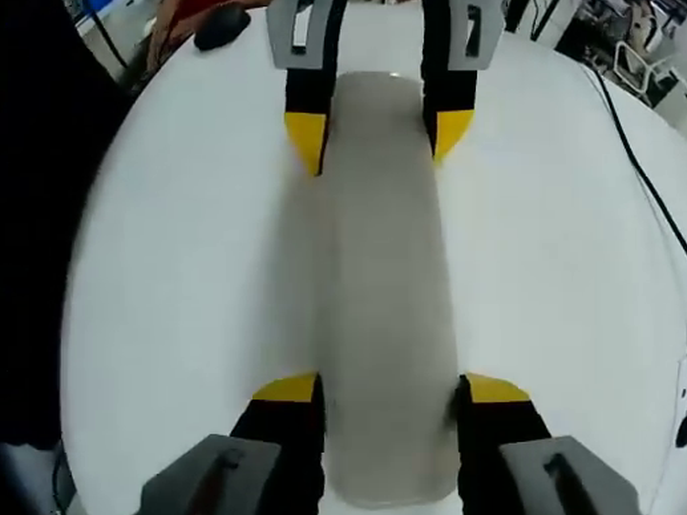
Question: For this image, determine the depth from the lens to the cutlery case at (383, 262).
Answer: Approx. 10.8 cm.

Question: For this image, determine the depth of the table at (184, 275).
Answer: Approx. 14.5 cm.

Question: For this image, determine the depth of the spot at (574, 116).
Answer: Approx. 19.0 cm.

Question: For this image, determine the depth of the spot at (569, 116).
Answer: Approx. 18.9 cm.

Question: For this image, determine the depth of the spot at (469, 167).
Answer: Approx. 16.3 cm.

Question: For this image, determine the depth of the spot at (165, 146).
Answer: Approx. 18.0 cm.

